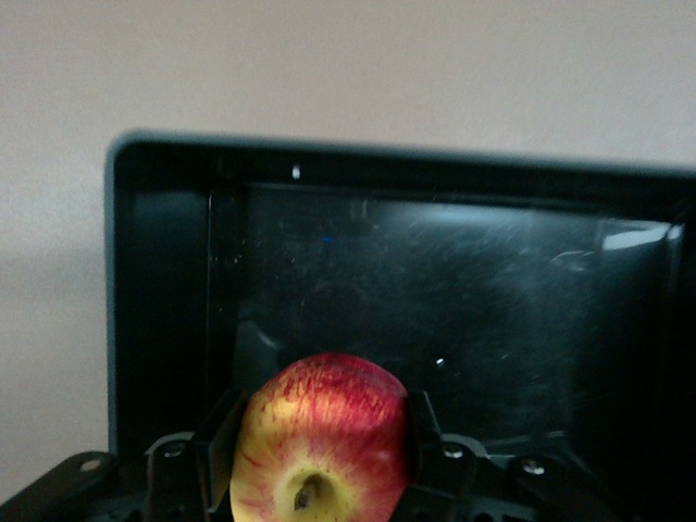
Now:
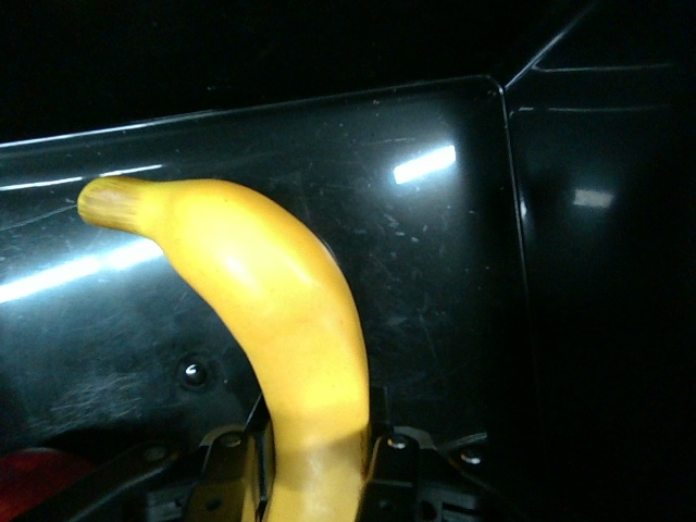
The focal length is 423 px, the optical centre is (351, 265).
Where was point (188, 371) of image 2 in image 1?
[436, 364]
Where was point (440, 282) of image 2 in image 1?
[610, 340]
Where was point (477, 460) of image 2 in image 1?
on the gripper
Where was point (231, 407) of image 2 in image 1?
[457, 393]
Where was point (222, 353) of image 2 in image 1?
[461, 357]
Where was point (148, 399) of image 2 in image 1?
[406, 377]
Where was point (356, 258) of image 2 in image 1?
[561, 313]
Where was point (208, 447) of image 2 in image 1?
on the gripper
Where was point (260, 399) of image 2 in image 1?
on the gripper
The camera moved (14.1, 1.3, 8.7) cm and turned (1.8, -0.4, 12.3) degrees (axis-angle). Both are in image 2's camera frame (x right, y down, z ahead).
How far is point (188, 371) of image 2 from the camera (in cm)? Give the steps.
Same point in image 1: (436, 364)
Lens distortion: small
Without the rotation = (436, 364) rotated by (-1.8, 0.4, -12.3) degrees = (460, 357)
Shift in x = 460 − 188 = 272 px
Pixels from centre = 460 − 351 = 109 px
Depth = (focal length × move right − pixels from centre × move ahead) / shift = (423 × 14.1 − 109 × 8.7) / 272 = (5964.3 − 948.3) / 272 = 5016 / 272 = 18.4 cm
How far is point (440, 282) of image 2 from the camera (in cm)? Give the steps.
Same point in image 1: (610, 340)
Lens distortion: small
Without the rotation = (610, 340) rotated by (-1.8, 0.4, -12.3) degrees = (627, 296)
Shift in x = 627 − 440 = 187 px
Pixels from centre = 627 − 351 = 276 px
Depth = (focal length × move right − pixels from centre × move ahead) / shift = (423 × 14.1 − 276 × 8.7) / 187 = (5964.3 − 2401.2) / 187 = 3563.1 / 187 = 19.1 cm
